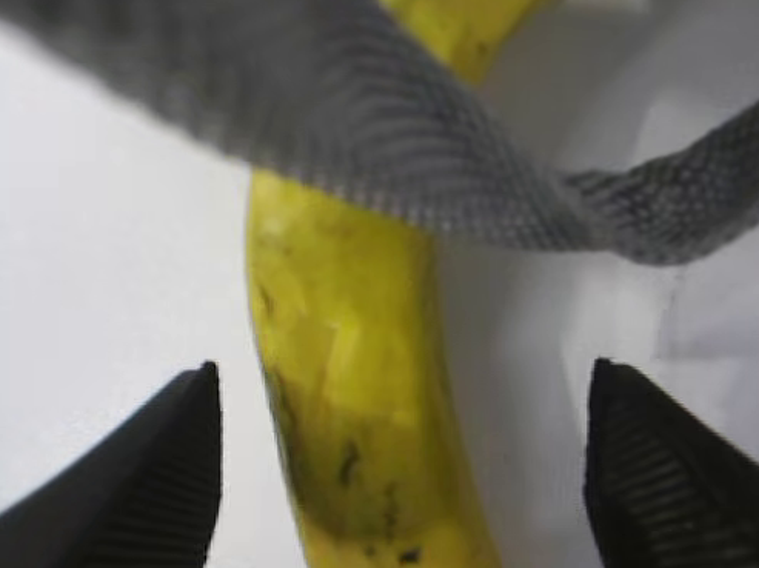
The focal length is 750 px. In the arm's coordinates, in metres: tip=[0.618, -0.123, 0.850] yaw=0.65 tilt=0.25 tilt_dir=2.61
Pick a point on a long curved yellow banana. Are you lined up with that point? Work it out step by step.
Long curved yellow banana: at (359, 441)
Spot straight below the gripper: (399, 415)
Gap right in the picture ≈ -0.006 m
Gap up in the picture ≈ -0.004 m
Picture right, in the arm's axes = (cos(yaw), sin(yaw)) = (cos(0.65), sin(0.65)) = (0.796, 0.605)
Picture up, in the arm's axes = (-sin(yaw), cos(yaw)) = (-0.605, 0.796)
Move = gap right × picture right + gap up × picture up = -0.006 × (0.796, 0.605) + (-0.004) × (-0.605, 0.796) = (-0.002, -0.007) m
New position = tip + move = (0.618, -0.123) + (-0.002, -0.007) = (0.616, -0.130) m
Length of the move = √((-0.002)² + (-0.007)²) = 0.007 m
Lined up (within 0.02 m)? 0.007 < 0.02, so yes
